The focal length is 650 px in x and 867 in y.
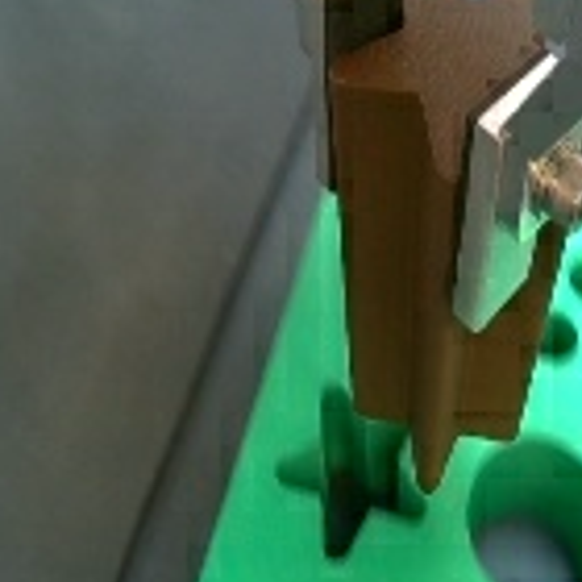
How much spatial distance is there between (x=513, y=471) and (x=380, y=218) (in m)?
0.136

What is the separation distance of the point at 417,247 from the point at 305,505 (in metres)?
0.114

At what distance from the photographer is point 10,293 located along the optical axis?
273mm

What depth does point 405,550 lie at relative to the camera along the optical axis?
0.219m

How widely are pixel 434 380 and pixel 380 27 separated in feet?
0.205

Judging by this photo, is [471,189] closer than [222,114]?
Yes

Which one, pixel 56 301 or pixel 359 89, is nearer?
pixel 359 89

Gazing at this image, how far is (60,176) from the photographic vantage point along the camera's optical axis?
29.8cm

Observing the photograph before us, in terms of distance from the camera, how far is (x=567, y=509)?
0.244m

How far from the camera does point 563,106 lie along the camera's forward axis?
0.338 ft

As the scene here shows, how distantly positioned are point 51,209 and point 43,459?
8.0 cm

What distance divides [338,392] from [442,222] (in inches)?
5.49

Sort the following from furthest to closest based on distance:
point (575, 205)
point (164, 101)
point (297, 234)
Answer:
point (297, 234)
point (164, 101)
point (575, 205)

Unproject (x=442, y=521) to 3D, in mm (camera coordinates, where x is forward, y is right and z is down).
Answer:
(222, 54, 61)

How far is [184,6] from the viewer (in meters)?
0.366

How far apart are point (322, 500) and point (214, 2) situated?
0.751 ft

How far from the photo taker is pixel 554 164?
0.105 metres

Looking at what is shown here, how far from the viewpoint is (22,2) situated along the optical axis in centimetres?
30.5

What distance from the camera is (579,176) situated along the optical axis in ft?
0.336

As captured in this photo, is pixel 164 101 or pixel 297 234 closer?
pixel 164 101

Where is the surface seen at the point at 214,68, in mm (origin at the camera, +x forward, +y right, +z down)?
(372, -41, -91)

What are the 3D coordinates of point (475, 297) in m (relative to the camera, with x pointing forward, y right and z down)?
(0.125, 0.036, 0.001)

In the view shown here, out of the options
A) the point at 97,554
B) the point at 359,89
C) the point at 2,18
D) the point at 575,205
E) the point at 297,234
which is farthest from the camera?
the point at 297,234
